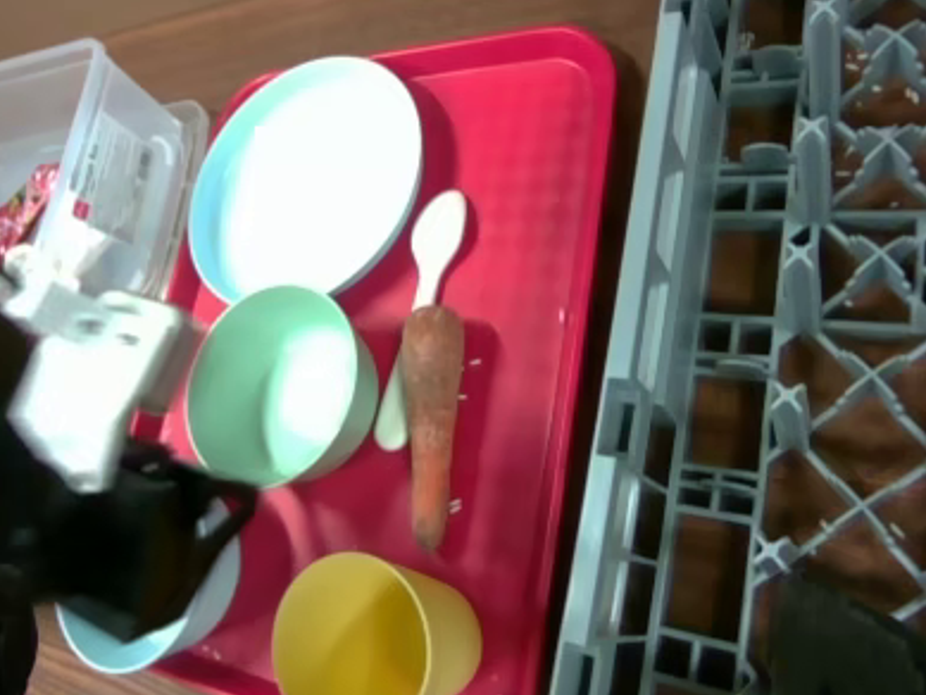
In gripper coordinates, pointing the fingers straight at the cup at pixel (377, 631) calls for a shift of 0.012 metres left and 0.221 metres down.
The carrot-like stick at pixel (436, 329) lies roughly 0.316 metres from the fingertips.
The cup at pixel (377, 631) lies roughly 0.304 metres from the fingertips.
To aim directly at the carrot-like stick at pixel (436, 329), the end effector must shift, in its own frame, down.
